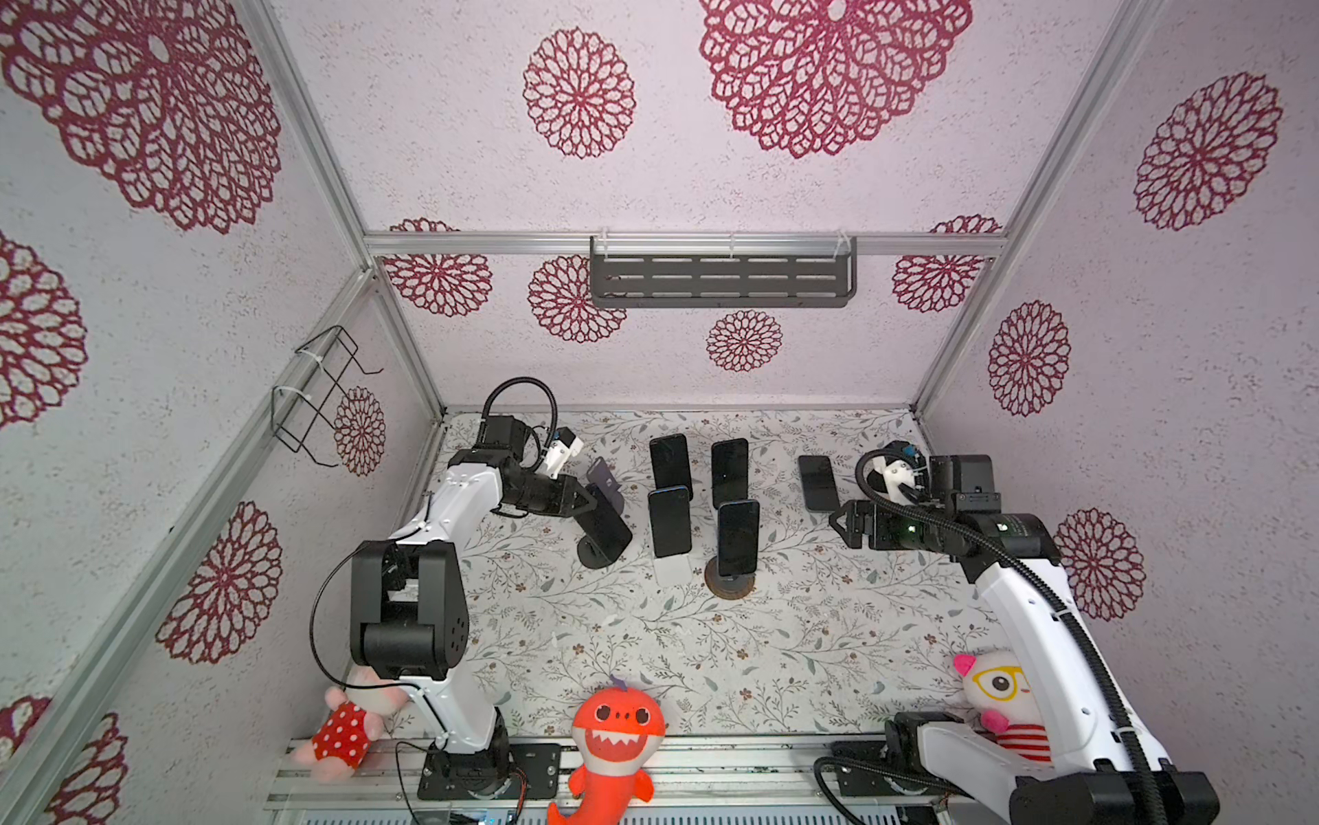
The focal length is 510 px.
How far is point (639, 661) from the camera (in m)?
0.862
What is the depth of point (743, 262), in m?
0.961
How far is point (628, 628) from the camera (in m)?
0.897
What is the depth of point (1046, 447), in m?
0.893
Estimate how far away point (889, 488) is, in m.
0.689
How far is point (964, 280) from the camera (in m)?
1.032
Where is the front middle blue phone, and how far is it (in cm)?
(670, 508), 88.0 cm
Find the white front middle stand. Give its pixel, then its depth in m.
(674, 571), 0.958 m
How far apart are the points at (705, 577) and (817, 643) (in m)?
0.223
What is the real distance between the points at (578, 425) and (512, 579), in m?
0.406
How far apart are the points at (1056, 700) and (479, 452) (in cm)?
67.0
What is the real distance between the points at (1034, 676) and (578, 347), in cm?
97.0
